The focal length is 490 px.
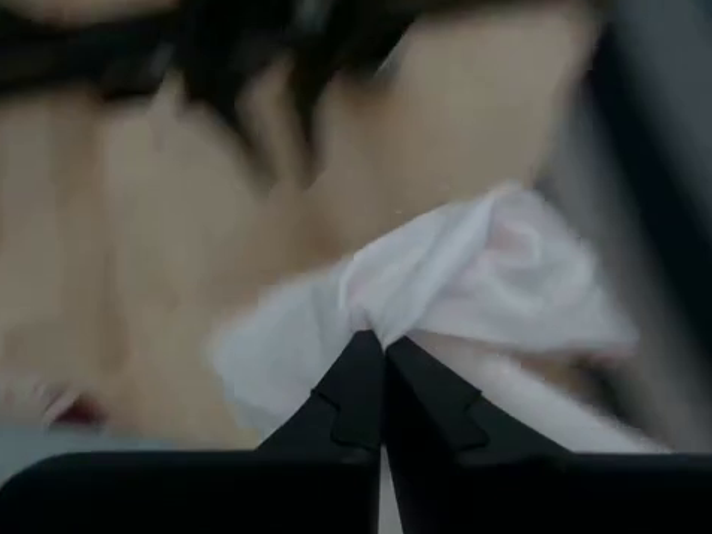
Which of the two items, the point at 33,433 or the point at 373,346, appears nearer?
the point at 373,346

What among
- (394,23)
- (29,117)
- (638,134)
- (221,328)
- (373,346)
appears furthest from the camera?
(29,117)

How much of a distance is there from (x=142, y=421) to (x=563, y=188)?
0.307m

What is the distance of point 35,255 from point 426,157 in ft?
1.093

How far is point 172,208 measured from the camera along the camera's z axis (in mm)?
393

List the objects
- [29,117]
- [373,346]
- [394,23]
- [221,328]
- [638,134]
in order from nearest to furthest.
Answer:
[373,346] < [638,134] < [394,23] < [221,328] < [29,117]

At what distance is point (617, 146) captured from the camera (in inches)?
8.80

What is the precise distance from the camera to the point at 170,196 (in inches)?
15.66

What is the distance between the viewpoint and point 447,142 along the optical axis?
0.440m

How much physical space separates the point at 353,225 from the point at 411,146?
0.098 m

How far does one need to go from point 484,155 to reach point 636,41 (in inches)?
9.29

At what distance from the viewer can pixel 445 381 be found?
7.9 centimetres

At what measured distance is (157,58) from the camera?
453 mm

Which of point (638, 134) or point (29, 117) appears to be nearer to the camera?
point (638, 134)

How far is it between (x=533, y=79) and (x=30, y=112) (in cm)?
48.0

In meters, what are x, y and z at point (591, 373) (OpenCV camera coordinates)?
(0.151, 0.068, 0.315)

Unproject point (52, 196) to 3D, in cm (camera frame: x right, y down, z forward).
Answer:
(-25.5, -6.0, 39.2)

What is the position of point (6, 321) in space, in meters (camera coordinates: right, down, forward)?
(-0.259, 0.040, 0.342)

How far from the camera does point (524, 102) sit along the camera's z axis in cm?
46.7

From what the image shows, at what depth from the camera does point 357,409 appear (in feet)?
0.225

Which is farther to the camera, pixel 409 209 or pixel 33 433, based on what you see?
pixel 409 209

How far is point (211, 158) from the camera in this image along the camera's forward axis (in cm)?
41.7

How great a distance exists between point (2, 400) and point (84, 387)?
5.6 centimetres
